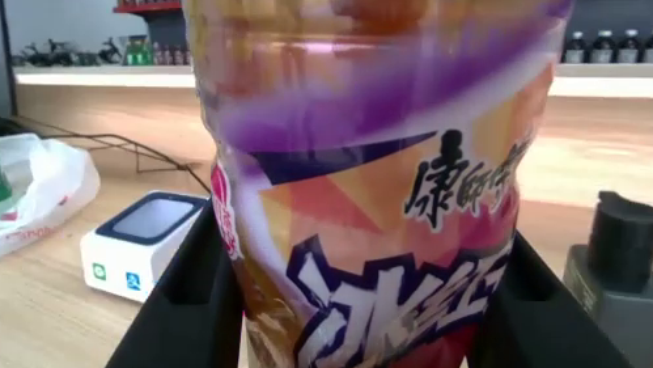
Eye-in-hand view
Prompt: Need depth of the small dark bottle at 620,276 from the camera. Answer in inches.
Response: 9 in or so.

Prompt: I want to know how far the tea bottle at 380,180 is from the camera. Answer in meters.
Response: It's 0.06 m away.

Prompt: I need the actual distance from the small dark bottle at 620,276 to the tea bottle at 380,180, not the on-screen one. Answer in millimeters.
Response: ~242 mm

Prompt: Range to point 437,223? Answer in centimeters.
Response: Approximately 7 cm.

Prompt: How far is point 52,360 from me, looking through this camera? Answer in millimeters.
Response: Roughly 342 mm from the viewpoint.

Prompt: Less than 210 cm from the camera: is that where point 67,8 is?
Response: no

